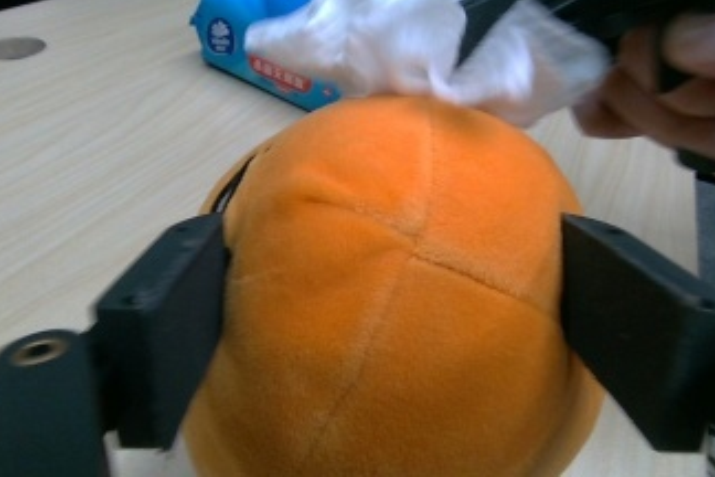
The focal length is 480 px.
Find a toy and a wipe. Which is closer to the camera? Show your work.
Toy: pixel (396, 369), depth ~ 7.8 cm
Wipe: pixel (374, 36), depth ~ 10.9 cm
Comparison: 7.8 < 10.9
Closer: toy
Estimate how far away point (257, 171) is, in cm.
9.8
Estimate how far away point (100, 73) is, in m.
0.372
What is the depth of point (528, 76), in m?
0.111
